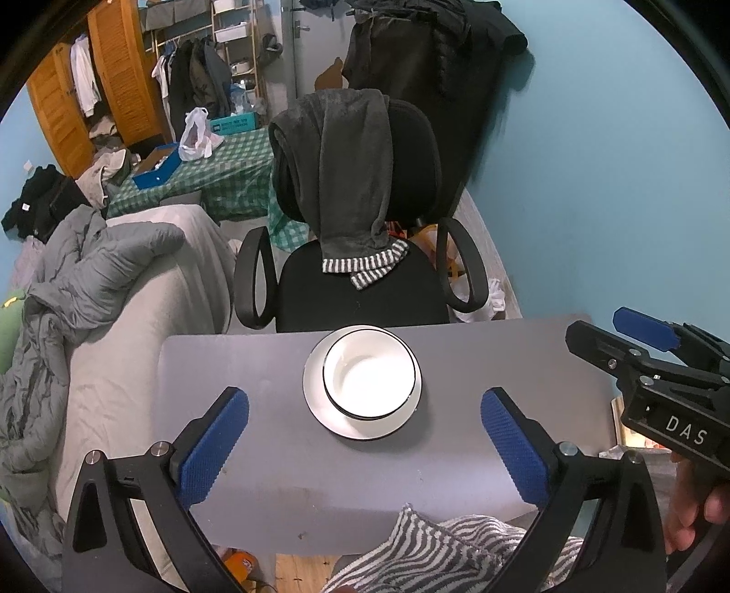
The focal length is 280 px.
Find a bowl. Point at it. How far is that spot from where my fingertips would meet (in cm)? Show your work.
Where the fingertips would meet: at (362, 381), depth ≈ 13.1 cm
Bowl: at (368, 369), depth ≈ 32.8 cm
Forward = object depth − fingertip depth = 32.8 − 13.1 = 19.7 cm
Right of the fingertips ≈ 0.7 cm
Down from the fingertips ≈ 3.8 cm
Total distance = √(forward² + right² + down²) = √(19.7² + 0.7² + 3.8²) = 20.1 cm
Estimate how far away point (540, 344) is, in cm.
47.0
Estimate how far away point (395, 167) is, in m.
0.648
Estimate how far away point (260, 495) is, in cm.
32.8
